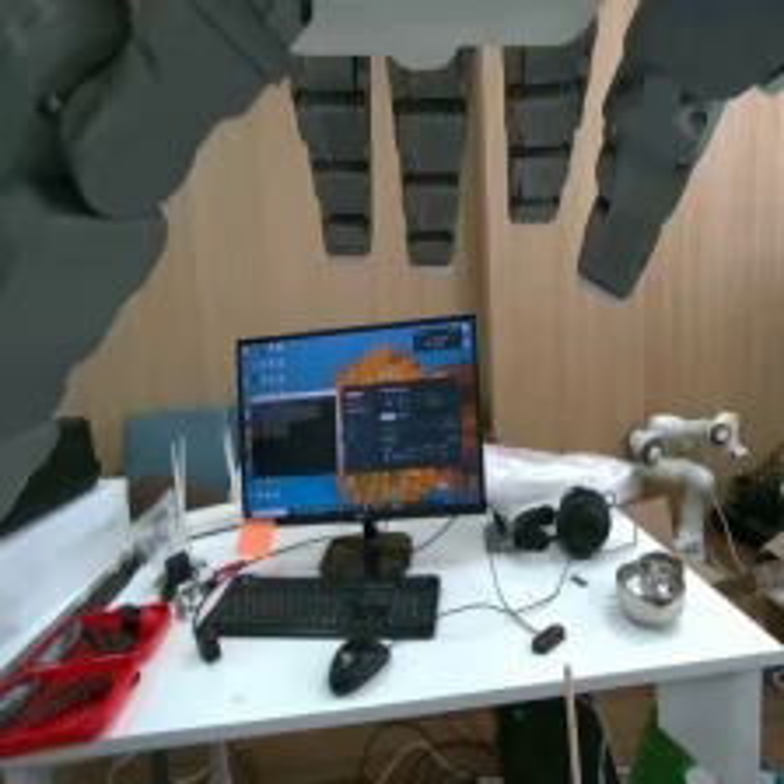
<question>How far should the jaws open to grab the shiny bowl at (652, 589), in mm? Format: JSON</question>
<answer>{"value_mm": 110}</answer>
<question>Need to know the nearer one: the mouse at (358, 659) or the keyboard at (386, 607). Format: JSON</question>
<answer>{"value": "mouse"}</answer>
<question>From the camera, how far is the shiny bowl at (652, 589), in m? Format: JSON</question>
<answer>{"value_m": 0.797}</answer>
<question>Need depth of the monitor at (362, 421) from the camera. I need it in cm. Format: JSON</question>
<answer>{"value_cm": 105.6}</answer>
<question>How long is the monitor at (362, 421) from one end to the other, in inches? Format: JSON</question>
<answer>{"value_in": 20.6}</answer>
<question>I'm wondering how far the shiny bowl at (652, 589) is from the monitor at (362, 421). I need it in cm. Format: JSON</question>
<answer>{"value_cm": 60.1}</answer>
